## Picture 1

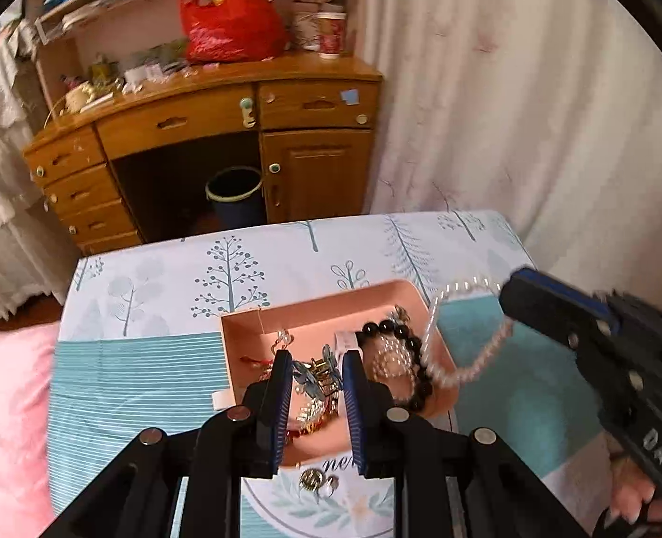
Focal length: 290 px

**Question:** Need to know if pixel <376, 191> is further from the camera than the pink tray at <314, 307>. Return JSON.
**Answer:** {"result": true}

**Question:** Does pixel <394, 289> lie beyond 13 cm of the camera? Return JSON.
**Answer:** {"result": true}

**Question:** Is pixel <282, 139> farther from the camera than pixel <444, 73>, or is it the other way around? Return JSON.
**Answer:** {"result": "pixel <282, 139>"}

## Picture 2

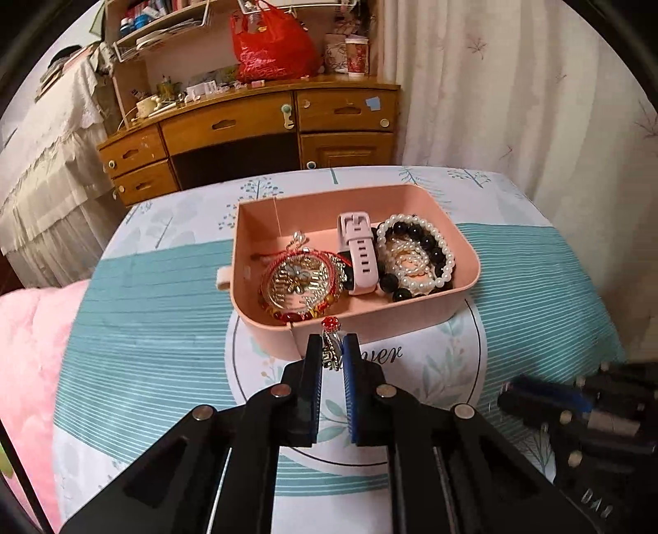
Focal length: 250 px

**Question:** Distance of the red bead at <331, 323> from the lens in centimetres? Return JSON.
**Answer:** {"result_cm": 12.2}

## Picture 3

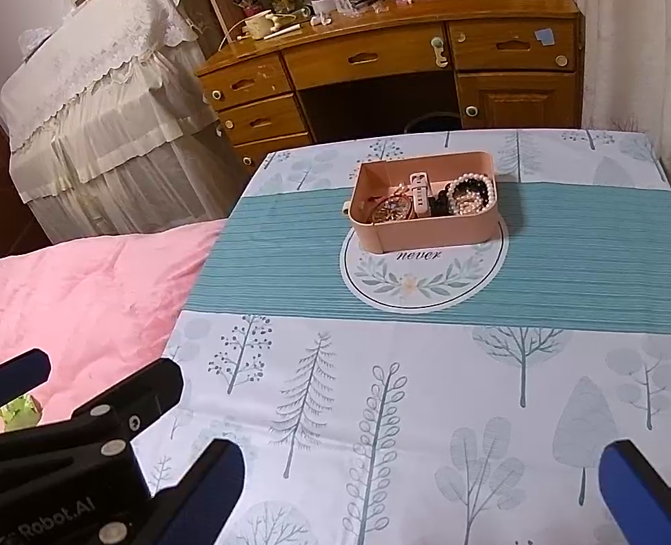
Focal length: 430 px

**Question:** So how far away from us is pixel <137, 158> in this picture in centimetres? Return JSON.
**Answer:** {"result_cm": 151.3}

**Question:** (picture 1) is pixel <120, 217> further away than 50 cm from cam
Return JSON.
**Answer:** {"result": true}

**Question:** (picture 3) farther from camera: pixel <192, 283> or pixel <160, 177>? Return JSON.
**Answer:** {"result": "pixel <160, 177>"}

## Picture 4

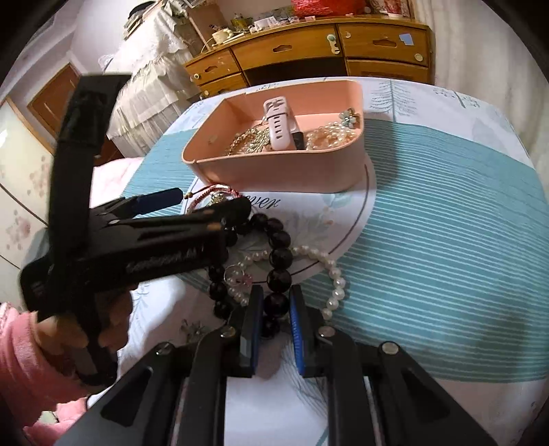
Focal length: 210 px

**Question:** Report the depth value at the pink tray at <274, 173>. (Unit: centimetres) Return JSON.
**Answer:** {"result_cm": 16.2}

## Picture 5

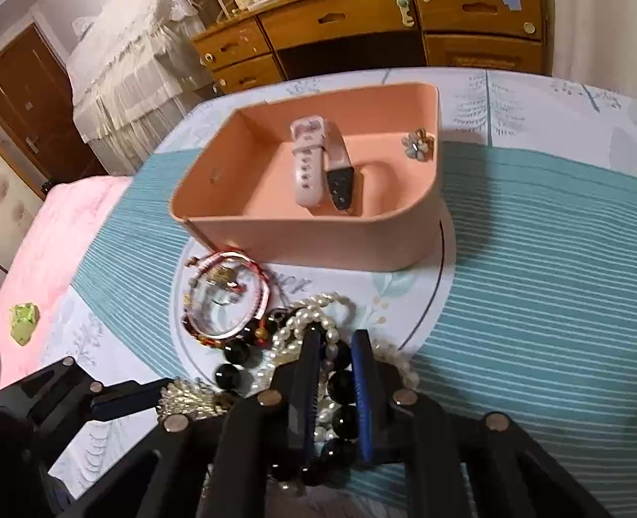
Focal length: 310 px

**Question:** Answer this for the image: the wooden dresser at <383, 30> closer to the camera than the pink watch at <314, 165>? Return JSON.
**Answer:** {"result": false}

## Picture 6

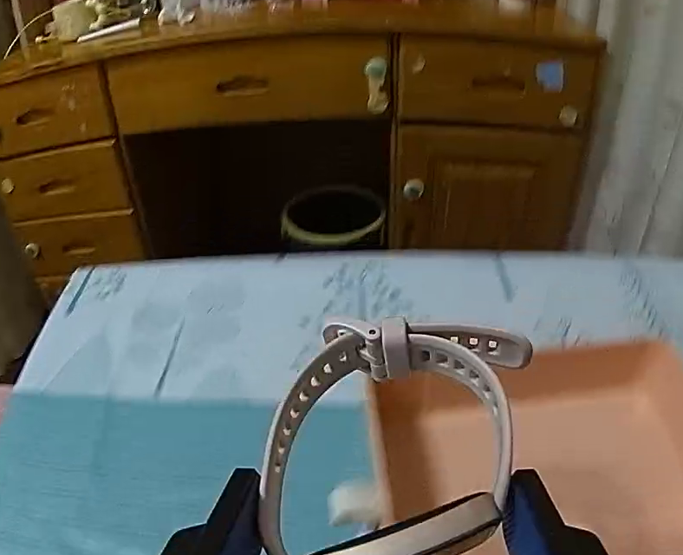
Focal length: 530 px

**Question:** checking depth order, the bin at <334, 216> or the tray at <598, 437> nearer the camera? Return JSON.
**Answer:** {"result": "tray"}

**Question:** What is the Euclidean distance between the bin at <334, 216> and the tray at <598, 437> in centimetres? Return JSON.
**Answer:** {"result_cm": 104.9}

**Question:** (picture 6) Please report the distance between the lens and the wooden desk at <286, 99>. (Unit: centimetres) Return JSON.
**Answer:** {"result_cm": 85.0}

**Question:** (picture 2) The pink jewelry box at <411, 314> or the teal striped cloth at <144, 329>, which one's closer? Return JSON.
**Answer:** {"result": "pink jewelry box"}

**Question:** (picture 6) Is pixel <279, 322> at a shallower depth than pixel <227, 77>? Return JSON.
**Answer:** {"result": true}

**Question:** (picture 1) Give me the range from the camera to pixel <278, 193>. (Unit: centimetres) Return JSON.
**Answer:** {"result_cm": 92.9}

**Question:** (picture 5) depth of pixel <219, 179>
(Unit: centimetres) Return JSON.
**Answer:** {"result_cm": 23.5}

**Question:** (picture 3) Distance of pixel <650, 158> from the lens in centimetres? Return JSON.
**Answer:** {"result_cm": 47.2}

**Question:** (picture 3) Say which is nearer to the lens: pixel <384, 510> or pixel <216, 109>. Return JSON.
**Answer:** {"result": "pixel <384, 510>"}

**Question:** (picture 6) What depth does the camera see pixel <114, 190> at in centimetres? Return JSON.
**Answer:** {"result_cm": 96.7}

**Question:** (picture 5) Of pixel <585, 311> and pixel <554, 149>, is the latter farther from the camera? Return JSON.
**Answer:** {"result": true}

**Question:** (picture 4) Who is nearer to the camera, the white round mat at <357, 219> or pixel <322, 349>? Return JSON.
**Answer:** {"result": "pixel <322, 349>"}

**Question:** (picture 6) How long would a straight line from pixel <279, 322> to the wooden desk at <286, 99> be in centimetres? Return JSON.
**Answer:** {"result_cm": 59.9}

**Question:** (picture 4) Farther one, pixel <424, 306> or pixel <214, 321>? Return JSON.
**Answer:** {"result": "pixel <214, 321>"}

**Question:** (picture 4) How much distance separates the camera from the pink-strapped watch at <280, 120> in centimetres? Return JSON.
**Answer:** {"result_cm": 15.1}

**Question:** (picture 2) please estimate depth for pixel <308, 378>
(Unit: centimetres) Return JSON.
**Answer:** {"result_cm": 8.9}

